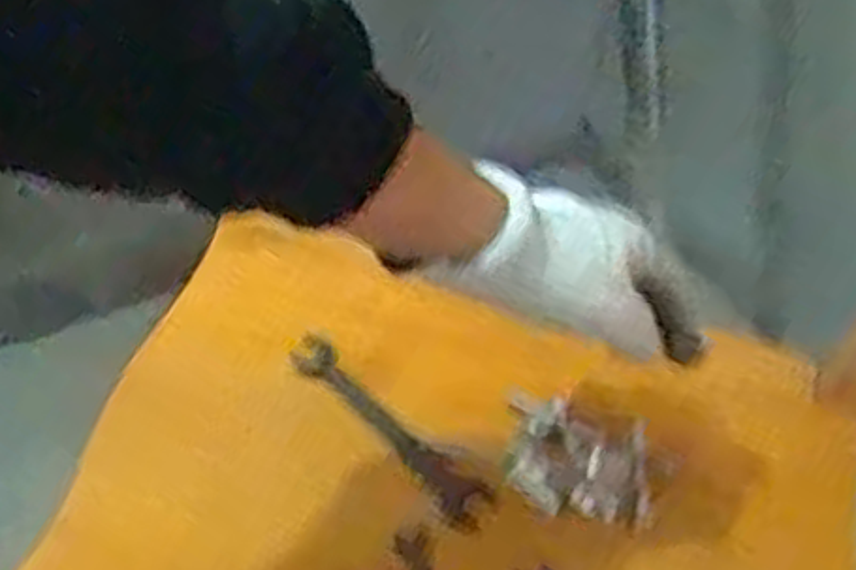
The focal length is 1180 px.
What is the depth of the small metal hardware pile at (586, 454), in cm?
61.3
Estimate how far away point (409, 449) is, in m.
0.628
